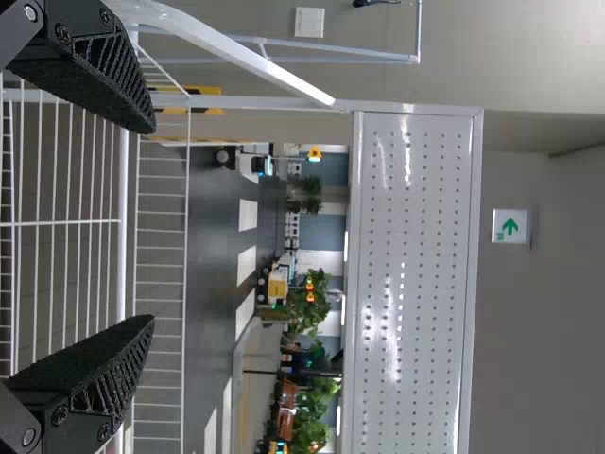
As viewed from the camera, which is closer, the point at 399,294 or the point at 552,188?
the point at 399,294

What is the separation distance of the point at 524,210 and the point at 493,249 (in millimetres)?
330

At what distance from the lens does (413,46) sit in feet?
5.002

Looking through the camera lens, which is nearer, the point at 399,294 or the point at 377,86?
the point at 399,294

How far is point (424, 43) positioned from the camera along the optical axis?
5.012ft

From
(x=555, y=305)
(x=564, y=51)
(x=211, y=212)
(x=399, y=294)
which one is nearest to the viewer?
(x=399, y=294)

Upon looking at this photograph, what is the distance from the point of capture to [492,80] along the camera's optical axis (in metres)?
1.515

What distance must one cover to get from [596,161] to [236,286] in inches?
205.51

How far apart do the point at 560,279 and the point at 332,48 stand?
73.52 inches

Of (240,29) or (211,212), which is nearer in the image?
(240,29)

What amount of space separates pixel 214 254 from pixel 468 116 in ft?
14.964

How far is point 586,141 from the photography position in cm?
185.7

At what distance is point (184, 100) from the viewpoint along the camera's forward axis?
1.790ft

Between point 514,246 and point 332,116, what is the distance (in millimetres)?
1718

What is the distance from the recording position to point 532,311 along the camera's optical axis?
7.716 feet

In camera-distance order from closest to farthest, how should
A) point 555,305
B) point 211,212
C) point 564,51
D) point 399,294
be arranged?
point 399,294 → point 564,51 → point 555,305 → point 211,212

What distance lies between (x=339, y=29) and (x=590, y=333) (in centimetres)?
193.6

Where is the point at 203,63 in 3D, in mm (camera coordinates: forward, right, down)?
(1558, -414, -673)

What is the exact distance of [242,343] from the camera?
6.310 m

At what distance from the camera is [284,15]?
1.548 metres

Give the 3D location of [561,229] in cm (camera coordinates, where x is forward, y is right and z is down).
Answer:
(213.3, 150.4, 3.5)

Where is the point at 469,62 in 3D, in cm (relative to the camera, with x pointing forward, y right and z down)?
(151.9, 69.1, -66.3)

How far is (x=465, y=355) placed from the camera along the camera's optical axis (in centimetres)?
56.0
